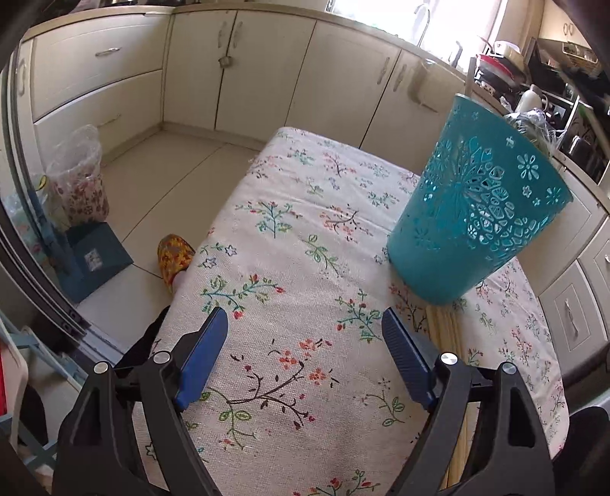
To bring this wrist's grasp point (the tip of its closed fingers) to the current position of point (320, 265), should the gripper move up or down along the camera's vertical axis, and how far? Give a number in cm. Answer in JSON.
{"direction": "up", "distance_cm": 2.1}

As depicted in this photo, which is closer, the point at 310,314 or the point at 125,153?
the point at 310,314

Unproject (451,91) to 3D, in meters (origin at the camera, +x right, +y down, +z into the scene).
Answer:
(0.572, -0.603, 0.619)

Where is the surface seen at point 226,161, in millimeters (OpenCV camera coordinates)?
(-366, -409, 1021)

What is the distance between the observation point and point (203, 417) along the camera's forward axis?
86mm

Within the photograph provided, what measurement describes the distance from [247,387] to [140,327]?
1.753 ft

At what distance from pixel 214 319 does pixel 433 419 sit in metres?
0.096

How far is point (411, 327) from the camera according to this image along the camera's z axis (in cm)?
16.5

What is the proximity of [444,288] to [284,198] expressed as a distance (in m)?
0.168

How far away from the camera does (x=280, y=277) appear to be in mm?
162

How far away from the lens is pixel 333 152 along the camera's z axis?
330 millimetres

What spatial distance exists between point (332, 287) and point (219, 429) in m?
0.122

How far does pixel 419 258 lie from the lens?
17.8cm

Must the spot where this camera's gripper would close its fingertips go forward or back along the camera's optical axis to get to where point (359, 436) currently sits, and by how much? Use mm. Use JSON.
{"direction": "back", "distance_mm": 31}

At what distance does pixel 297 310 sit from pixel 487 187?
149 mm

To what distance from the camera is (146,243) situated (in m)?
0.618

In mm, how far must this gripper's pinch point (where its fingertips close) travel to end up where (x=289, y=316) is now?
18

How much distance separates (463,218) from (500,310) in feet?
0.613

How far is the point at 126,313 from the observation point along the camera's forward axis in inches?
18.38

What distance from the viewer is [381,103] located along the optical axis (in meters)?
0.840

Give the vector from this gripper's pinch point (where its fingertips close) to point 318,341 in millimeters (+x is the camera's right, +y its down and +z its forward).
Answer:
(9, 23, 7)

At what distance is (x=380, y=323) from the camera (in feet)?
0.521

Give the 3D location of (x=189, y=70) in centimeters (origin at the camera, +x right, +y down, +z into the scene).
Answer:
(-56.7, -88.4, 81.3)

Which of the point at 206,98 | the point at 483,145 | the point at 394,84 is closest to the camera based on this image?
the point at 483,145

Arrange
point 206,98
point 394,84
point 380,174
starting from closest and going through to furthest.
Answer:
point 380,174
point 394,84
point 206,98

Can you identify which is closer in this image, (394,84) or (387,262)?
(387,262)
